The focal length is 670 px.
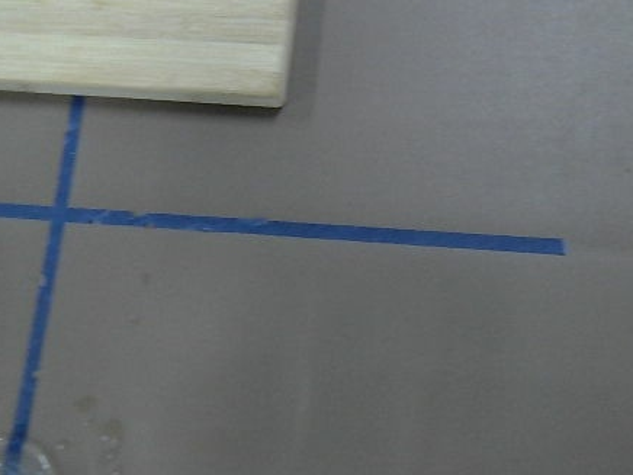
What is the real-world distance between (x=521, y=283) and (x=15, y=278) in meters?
0.322

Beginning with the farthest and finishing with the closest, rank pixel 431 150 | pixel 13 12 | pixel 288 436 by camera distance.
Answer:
pixel 13 12
pixel 431 150
pixel 288 436

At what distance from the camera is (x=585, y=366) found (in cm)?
38.2

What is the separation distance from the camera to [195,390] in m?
0.413

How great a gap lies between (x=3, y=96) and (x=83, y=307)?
164 millimetres

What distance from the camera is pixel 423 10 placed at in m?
0.453

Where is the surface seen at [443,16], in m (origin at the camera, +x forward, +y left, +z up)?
(0.449, -0.085, 0.148)

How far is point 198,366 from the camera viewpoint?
416 millimetres

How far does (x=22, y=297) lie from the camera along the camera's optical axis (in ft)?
1.455

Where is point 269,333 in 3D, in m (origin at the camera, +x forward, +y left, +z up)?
(0.415, 0.029, -0.059)

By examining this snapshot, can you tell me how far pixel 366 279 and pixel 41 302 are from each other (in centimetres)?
20.8

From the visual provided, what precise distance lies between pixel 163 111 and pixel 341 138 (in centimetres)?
12.3

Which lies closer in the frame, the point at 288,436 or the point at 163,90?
the point at 288,436

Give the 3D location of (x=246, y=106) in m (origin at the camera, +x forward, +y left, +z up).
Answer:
(0.454, 0.046, 0.087)

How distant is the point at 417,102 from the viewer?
1.434 feet

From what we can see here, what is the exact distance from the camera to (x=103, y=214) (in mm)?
450

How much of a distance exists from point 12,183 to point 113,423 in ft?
0.576

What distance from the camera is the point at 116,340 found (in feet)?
1.403

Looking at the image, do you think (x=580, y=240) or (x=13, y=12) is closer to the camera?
(x=580, y=240)

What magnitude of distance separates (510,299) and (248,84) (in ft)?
0.700

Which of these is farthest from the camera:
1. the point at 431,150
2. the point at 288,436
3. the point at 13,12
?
the point at 13,12

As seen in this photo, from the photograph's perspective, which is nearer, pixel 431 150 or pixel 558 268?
pixel 558 268

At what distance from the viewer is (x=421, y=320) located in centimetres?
40.3
